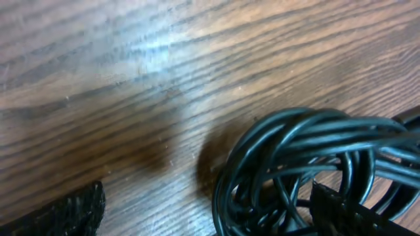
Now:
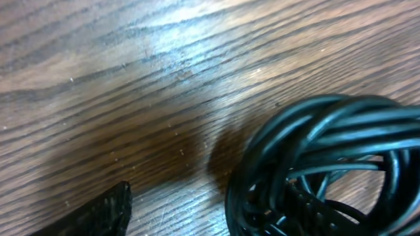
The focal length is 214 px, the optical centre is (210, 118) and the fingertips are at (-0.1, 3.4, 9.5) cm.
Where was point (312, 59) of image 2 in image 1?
[283, 78]
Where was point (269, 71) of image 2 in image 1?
[248, 89]
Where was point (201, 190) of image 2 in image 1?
[189, 197]
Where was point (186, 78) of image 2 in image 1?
[175, 96]
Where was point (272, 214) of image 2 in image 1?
[254, 211]
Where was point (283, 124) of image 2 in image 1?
[261, 133]
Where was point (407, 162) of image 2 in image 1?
[357, 162]
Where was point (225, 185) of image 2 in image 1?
[211, 191]
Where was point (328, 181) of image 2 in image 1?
[299, 183]
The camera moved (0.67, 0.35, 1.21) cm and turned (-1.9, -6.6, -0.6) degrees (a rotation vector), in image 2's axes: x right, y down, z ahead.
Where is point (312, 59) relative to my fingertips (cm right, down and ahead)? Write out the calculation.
Match in image 1: (283, 78)
Lens distortion: small, but the parallax is too slight for a reliable depth
Depth: about 12.0 cm
Right of the camera = (x - centre x) * depth / focal length = (312 - 210) * 12.0 / 214 = 5.7 cm
Down from the camera = (y - centre y) * depth / focal length = (59 - 118) * 12.0 / 214 = -3.3 cm
From the fingertips = (right, down, depth) - fingertips = (5.7, -3.3, 12.0) - (-0.1, 3.4, 9.5) = (5.8, -6.7, 2.5) cm
Is that point where the fingertips would close? no
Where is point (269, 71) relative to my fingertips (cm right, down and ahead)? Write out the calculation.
Match in image 1: (248, 89)
Lens distortion: small
Without the rotation = (248, 89) rotated by (1.9, 6.6, 0.6) degrees = (275, 81)
Disparity in y = 81 - 71 = 10 px
Pixels from centre = 81 - 118 = -37 px
Depth = (focal length * move down - pixels from centre * move ahead) / disparity = (214 * 0.35 - (-37) * 1.21) / 10 = (74.9 - (-44.77)) / 10 = 119.67 / 10 = 12.0 cm
Right of the camera = (x - centre x) * depth / focal length = (269 - 210) * 12.0 / 214 = 3.3 cm
Down from the camera = (y - centre y) * depth / focal length = (71 - 118) * 12.0 / 214 = -2.6 cm
From the fingertips = (right, down, depth) - fingertips = (3.3, -2.6, 12.0) - (-0.1, 3.4, 9.5) = (3.4, -6.0, 2.5) cm
Is that point where the fingertips would close? no
